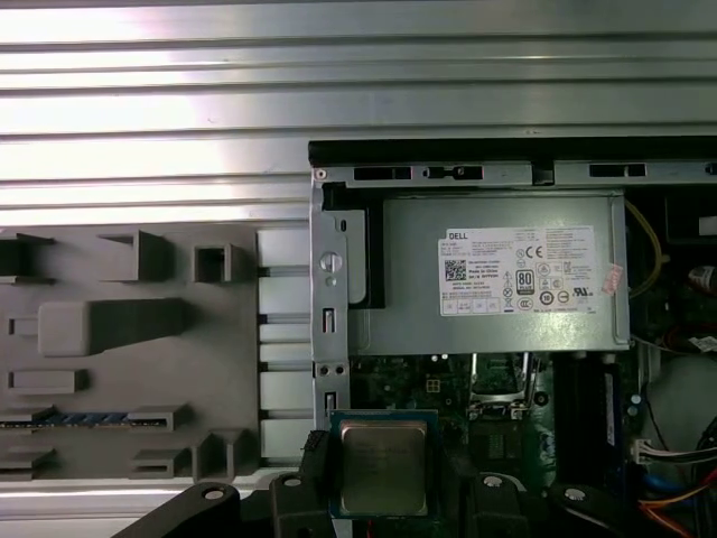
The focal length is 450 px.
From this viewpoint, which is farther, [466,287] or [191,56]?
[191,56]

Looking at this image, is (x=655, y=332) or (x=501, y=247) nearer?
(x=501, y=247)

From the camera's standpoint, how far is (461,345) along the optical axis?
0.217 meters

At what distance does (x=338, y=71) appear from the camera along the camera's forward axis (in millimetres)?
384

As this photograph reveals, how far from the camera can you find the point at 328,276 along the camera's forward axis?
204 mm

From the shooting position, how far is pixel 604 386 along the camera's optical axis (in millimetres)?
340

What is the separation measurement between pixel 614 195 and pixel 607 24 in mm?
262

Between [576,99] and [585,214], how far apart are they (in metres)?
0.220

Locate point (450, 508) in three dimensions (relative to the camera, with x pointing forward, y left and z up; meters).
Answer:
(0.123, -0.026, -0.065)

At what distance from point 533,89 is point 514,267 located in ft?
0.790

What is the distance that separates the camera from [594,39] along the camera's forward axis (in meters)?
0.384

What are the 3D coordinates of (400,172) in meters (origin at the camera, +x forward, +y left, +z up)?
(0.210, -0.021, 0.049)

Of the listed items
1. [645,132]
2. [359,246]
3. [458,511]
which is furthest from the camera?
[645,132]

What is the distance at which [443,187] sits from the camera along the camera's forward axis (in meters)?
0.211

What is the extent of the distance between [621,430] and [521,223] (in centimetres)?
20.7

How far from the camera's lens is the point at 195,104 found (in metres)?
0.383

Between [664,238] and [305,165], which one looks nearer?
[664,238]

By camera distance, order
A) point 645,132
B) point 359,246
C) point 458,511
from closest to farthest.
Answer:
1. point 458,511
2. point 359,246
3. point 645,132

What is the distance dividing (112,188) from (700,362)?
0.520 metres

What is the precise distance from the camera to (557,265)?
0.217 meters

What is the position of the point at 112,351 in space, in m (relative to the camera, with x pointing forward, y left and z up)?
(0.367, 0.204, -0.064)

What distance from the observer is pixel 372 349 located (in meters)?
0.216

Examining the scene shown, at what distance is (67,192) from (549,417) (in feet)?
1.465
